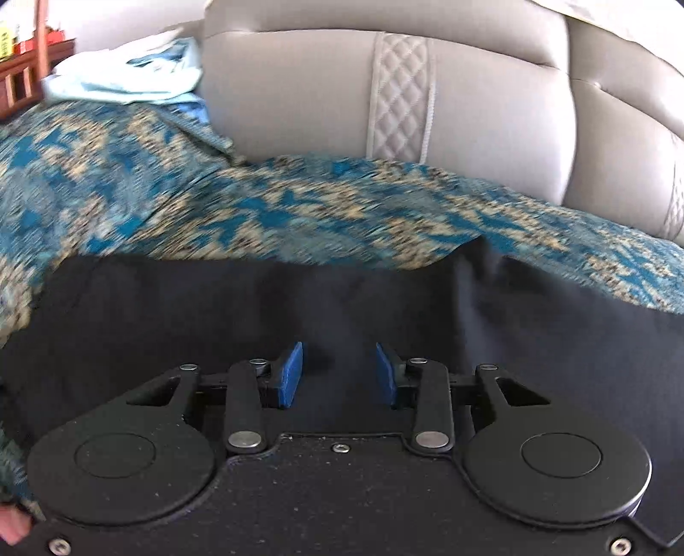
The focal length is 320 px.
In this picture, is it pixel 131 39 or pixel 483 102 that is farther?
pixel 131 39

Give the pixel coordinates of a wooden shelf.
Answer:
(25,72)

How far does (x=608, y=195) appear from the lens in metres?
0.428

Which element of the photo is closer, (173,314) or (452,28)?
(173,314)

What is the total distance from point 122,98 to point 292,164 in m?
0.298

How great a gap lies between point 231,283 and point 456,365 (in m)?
0.150

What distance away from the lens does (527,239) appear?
0.968 feet

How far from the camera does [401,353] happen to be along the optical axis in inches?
6.83

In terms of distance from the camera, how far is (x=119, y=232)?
286 millimetres

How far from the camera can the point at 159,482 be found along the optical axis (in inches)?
1.61

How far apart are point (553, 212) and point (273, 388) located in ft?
1.492

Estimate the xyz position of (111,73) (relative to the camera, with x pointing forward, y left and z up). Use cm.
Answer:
(35.2, 38.9, 32.9)

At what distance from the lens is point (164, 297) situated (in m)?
0.189

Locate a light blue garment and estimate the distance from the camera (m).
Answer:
(128, 81), 0.352 m

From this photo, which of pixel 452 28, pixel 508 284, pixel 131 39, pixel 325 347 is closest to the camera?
pixel 325 347

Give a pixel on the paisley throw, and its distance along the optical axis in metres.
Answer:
(299, 205), 0.338 metres

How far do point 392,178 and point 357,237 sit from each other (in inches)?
6.83

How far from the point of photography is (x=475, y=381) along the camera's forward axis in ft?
0.294

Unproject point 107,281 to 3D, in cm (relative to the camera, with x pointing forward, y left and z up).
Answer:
(18.8, 17.4, -1.0)

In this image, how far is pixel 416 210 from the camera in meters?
0.336
